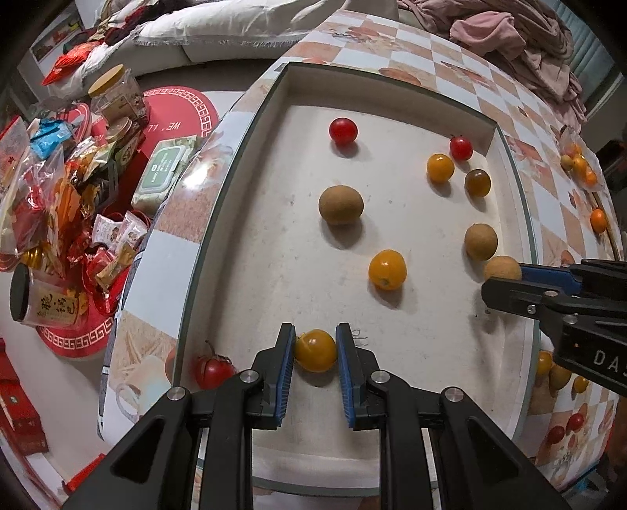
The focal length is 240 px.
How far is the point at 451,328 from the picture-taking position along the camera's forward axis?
133 mm

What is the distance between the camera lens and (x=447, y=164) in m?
0.15

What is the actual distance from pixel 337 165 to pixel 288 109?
0.254 ft

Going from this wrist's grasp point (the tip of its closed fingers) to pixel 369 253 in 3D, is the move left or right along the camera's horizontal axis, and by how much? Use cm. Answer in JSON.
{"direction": "right", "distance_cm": 3.2}

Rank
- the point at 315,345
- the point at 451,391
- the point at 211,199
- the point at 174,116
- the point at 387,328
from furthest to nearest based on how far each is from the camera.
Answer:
the point at 174,116 → the point at 211,199 → the point at 387,328 → the point at 315,345 → the point at 451,391

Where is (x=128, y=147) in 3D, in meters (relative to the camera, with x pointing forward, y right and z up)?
(0.279, -0.318, 0.204)

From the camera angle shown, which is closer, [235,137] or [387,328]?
[387,328]

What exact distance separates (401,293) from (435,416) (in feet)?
0.28

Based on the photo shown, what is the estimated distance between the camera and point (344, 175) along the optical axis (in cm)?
15.7

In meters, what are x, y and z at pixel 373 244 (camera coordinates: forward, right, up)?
(0.144, 0.035, 0.014)

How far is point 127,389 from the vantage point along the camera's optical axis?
115 millimetres

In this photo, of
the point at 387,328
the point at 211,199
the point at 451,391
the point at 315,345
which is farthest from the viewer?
the point at 211,199

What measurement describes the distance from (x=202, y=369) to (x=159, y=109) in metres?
0.67

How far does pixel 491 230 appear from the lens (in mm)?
129

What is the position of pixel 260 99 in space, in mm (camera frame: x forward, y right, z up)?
(183, -52, 159)

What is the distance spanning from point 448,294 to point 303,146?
0.477ft

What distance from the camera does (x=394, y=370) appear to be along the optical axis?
0.12m

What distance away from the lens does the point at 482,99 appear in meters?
0.22

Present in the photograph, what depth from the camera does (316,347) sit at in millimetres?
111

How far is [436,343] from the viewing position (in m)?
0.13

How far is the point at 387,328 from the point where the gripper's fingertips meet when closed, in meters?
0.04

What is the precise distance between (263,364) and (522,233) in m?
0.19

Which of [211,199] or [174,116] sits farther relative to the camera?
[174,116]

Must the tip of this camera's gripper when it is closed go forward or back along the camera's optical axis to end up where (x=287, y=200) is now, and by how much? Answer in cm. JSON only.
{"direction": "forward", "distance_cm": 2.0}

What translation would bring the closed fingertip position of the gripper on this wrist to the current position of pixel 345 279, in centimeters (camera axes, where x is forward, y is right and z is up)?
(0.7, 1.7, 2.8)

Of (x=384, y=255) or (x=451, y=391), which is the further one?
(x=384, y=255)
